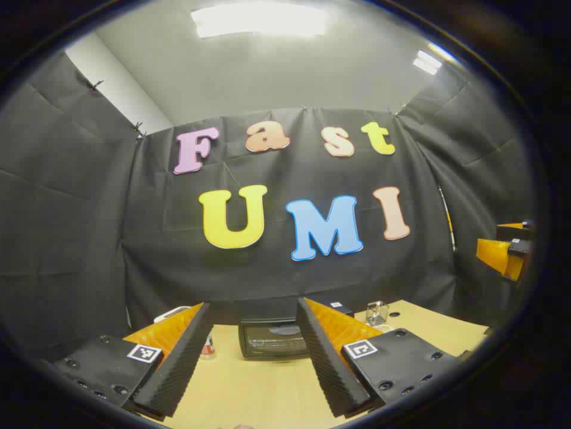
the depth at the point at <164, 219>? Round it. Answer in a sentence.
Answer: Looking through the camera, the point at <164, 219> is about 0.88 meters away.
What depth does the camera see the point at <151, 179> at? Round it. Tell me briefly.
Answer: The point at <151, 179> sits 0.94 meters from the camera.
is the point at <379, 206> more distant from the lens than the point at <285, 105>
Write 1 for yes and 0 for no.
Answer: 0
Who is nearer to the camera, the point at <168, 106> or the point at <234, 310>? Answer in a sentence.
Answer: When the point at <168, 106> and the point at <234, 310> are compared by distance to the camera, the closer is the point at <234, 310>.
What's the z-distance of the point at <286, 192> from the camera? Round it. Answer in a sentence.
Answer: The estimated depth of the point at <286, 192> from the camera is 0.96 meters.
